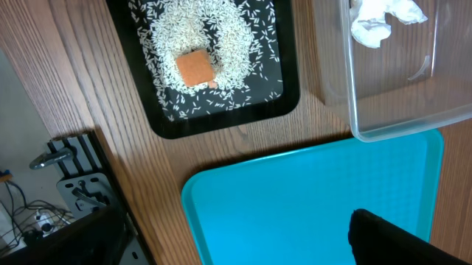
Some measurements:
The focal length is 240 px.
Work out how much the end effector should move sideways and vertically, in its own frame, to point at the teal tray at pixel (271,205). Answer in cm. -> The alignment correction needed for the teal tray at pixel (271,205) in the gripper frame is 5.6 centimeters to the right and 20.8 centimeters down.
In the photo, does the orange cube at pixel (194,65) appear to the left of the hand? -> Yes
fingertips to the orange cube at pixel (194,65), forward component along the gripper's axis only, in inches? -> That'd be 8.5 inches.
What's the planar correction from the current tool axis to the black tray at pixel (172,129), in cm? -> Move the gripper 8.6 centimeters to the left and 6.6 centimeters down.
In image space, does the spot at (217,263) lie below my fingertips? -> Yes.
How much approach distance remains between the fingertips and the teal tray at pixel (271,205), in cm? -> About 23.2 centimeters along the axis.
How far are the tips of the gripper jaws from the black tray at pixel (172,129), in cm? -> I estimate 24.6 centimeters.
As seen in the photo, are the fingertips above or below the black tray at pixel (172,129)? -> In the photo, the fingertips are below the black tray at pixel (172,129).
